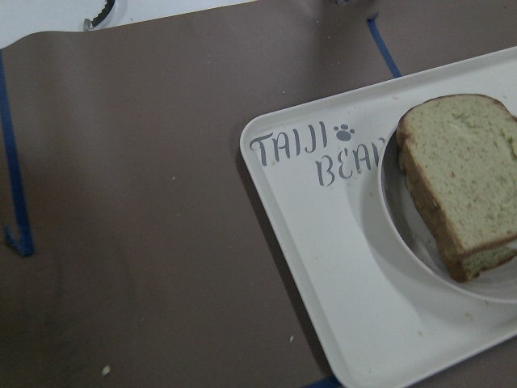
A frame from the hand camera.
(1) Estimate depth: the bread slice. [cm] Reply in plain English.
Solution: The range from the camera to the bread slice is 32.5 centimetres.
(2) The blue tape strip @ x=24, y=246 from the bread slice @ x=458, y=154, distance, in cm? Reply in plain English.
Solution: The blue tape strip @ x=24, y=246 and the bread slice @ x=458, y=154 sit about 37.6 centimetres from each other.
